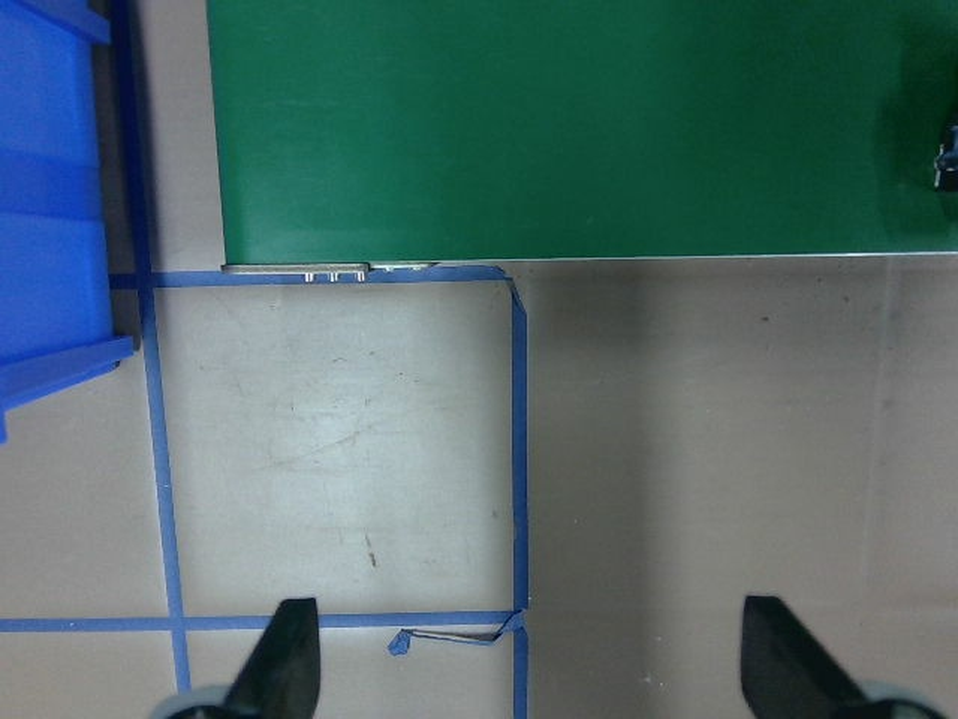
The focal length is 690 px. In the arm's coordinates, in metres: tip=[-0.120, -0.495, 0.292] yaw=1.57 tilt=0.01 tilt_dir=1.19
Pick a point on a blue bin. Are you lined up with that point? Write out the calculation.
Blue bin: pixel (57, 343)
Where the gripper would land: (499, 395)
Error right in the picture: about -0.247 m
Error up in the picture: about 0.046 m
Picture right, in the arm's axes = (cos(yaw), sin(yaw)) = (cos(1.57), sin(1.57)) = (0.001, 1.000)
Picture up, in the arm's axes = (-sin(yaw), cos(yaw)) = (-1.000, 0.001)
Move = error right * picture right + error up * picture up = -0.247 * (0.001, 1.000) + 0.046 * (-1.000, 0.001) = (-0.046, -0.247) m
Target = tip + move = (-0.120, -0.495) + (-0.046, -0.247) = (-0.166, -0.742) m
Distance to move = sqrt((-0.046)^2 + (-0.247)^2) = 0.251 m
Lined up (within 0.02 m)? 0.251 >= 0.02, so no
